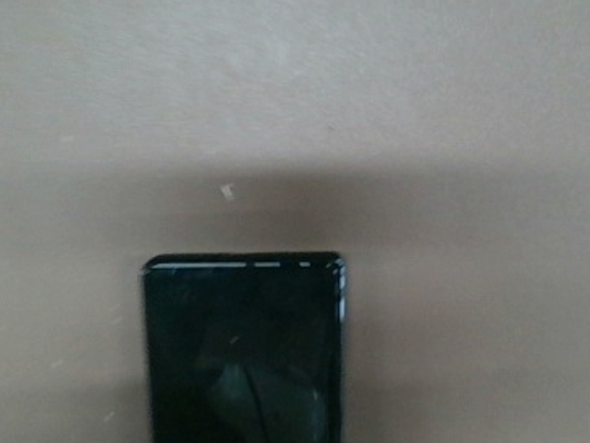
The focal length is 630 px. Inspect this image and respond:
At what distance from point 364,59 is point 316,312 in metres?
0.09

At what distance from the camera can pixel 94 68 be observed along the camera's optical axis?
8.50 inches

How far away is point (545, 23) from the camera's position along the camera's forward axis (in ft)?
0.70

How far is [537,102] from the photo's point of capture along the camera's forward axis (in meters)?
0.22

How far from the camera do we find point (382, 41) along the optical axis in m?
0.21

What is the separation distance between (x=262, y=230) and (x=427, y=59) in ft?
0.27

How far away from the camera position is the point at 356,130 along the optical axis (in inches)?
8.63

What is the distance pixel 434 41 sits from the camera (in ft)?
0.70

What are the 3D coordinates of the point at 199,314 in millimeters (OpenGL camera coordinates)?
(-32, -32, -210)

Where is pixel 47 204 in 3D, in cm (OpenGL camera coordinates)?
(-8.7, 0.6, -22.2)

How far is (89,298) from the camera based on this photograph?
0.745 ft

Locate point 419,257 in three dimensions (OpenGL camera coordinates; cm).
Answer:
(4.5, -1.3, -22.5)

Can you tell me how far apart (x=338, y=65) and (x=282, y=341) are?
9.6cm

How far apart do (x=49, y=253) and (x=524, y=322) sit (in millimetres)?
175

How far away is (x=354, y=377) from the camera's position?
9.12 inches

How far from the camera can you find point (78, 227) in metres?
0.22

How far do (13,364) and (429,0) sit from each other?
19.7cm

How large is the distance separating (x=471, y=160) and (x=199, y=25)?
4.08 inches
